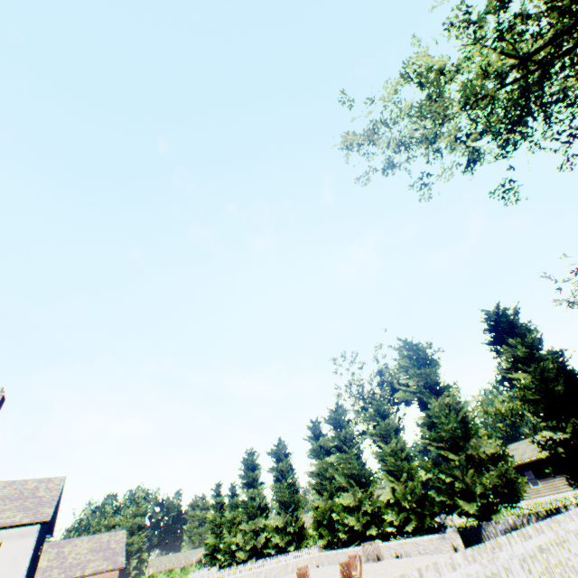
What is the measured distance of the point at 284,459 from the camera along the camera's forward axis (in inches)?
1382

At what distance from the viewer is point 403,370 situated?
78.6ft

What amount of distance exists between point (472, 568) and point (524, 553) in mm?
1801

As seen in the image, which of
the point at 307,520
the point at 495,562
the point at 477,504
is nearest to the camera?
the point at 495,562

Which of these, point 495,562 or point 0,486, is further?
point 0,486

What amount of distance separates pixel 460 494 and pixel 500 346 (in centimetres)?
987

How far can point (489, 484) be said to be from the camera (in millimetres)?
17344

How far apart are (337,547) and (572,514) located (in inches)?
1207

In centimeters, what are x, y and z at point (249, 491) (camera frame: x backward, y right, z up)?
(-3947, -537, -2769)

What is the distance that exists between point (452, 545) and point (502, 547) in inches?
581

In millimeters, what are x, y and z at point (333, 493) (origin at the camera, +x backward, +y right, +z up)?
(-28500, 4409, -20173)

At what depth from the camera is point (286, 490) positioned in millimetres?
32625

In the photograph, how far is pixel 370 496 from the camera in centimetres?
2538

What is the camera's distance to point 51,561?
37750mm

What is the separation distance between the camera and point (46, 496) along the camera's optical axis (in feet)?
90.8

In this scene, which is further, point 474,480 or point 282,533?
point 282,533

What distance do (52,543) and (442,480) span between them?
5316 cm

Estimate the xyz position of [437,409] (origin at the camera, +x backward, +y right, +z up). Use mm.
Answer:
(-20719, 10651, -8644)

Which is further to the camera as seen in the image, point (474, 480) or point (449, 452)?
point (449, 452)

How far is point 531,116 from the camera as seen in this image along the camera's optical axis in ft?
39.8

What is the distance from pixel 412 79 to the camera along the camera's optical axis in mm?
13078

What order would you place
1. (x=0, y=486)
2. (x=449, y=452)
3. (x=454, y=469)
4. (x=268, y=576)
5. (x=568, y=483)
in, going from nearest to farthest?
1. (x=568, y=483)
2. (x=454, y=469)
3. (x=449, y=452)
4. (x=268, y=576)
5. (x=0, y=486)

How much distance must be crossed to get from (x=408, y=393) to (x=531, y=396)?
7654 mm
